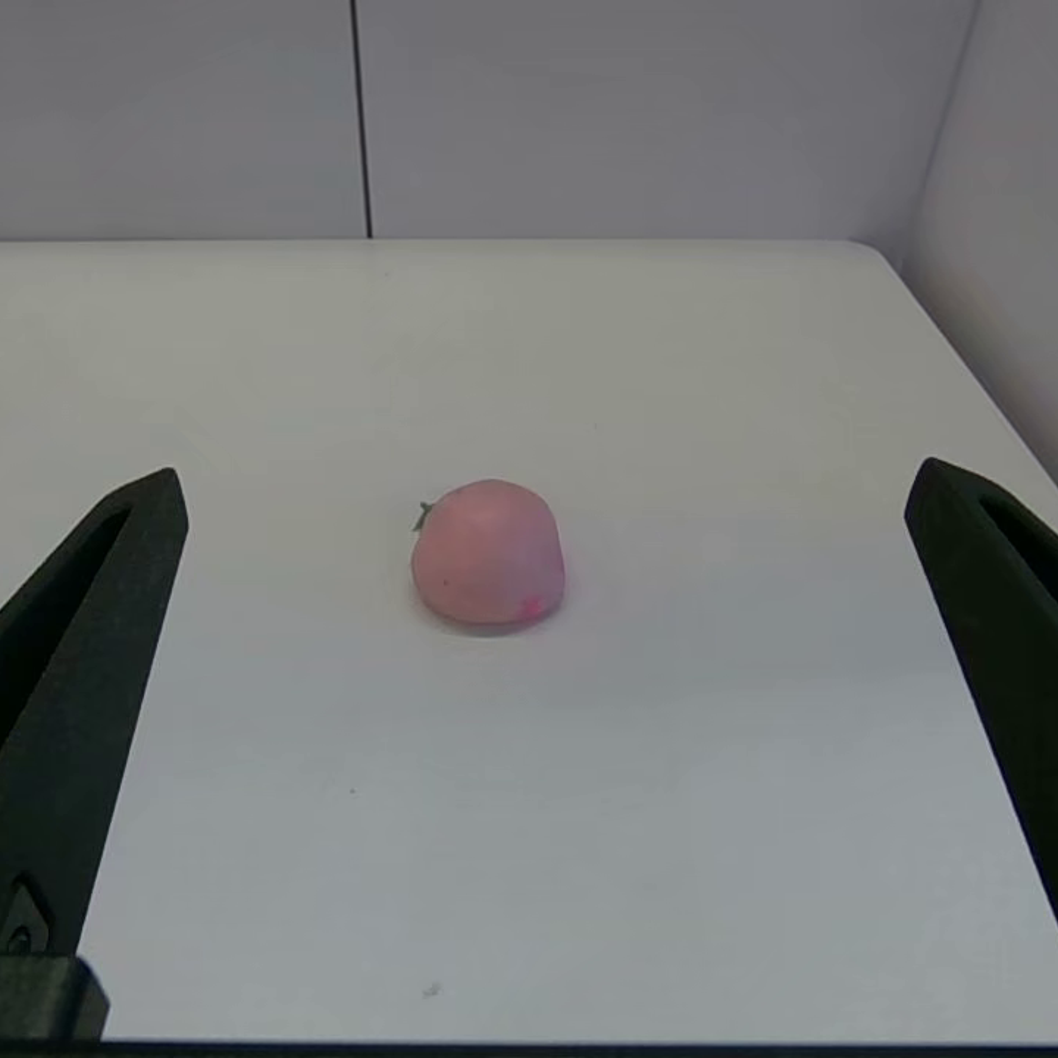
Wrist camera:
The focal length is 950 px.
| the peach near [487, 556] distance from the table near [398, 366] | 21.9 centimetres |
| the peach span across | 5.7 centimetres |
| estimated depth of the peach | 34.0 centimetres |
| lens-to-table distance | 53.0 centimetres |
